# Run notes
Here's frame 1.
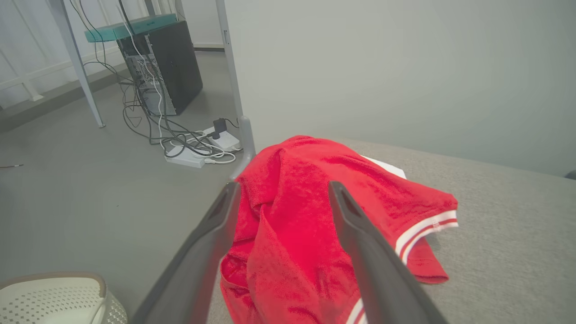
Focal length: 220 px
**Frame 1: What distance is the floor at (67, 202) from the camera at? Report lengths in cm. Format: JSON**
{"answer_cm": 78.5}

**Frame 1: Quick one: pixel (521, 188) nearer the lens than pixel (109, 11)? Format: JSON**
{"answer": true}

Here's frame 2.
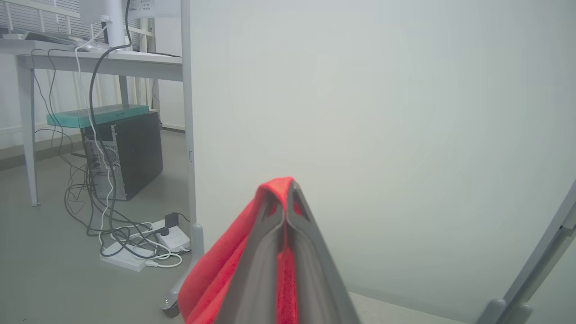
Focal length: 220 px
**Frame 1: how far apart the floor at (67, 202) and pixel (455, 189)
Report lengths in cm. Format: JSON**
{"answer_cm": 116.0}

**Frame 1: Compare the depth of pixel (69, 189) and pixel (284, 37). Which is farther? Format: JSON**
{"answer": "pixel (69, 189)"}

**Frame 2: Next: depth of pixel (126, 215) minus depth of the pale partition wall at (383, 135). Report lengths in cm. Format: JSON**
{"answer_cm": 56.1}

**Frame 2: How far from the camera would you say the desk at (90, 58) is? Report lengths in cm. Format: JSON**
{"answer_cm": 62.6}

